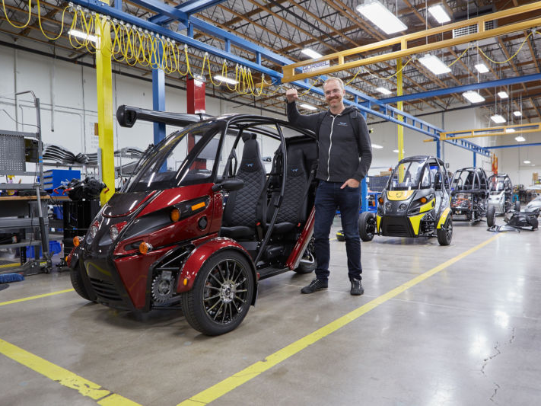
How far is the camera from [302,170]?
4371mm

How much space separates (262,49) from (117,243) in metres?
7.06

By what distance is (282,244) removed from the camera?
4.03 meters

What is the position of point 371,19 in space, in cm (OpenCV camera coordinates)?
(197, -358, 750)

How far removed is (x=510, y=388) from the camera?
1955mm

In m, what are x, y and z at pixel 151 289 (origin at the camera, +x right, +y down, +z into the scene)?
(-0.82, 0.59, 2.62)

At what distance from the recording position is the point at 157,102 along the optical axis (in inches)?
241

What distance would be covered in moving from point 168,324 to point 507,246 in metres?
6.46

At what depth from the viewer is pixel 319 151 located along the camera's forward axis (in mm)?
3821

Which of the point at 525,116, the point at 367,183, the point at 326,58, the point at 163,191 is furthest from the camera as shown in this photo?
the point at 525,116

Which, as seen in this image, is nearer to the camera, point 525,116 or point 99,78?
point 99,78

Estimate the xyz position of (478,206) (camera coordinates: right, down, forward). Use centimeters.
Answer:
(608, 9, 1129)

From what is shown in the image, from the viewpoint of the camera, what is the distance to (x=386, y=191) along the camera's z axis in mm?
7532

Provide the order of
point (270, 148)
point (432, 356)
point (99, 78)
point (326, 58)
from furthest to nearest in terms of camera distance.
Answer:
point (270, 148) → point (326, 58) → point (99, 78) → point (432, 356)

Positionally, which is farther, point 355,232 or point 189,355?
point 355,232

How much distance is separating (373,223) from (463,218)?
523cm

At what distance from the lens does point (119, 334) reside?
2824 millimetres

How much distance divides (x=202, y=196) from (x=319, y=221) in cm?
135

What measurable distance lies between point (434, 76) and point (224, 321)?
1901 cm

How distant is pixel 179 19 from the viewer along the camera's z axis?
6.50 meters

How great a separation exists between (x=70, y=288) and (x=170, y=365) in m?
2.69

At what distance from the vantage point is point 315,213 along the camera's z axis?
3864mm

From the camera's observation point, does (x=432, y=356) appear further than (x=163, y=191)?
No
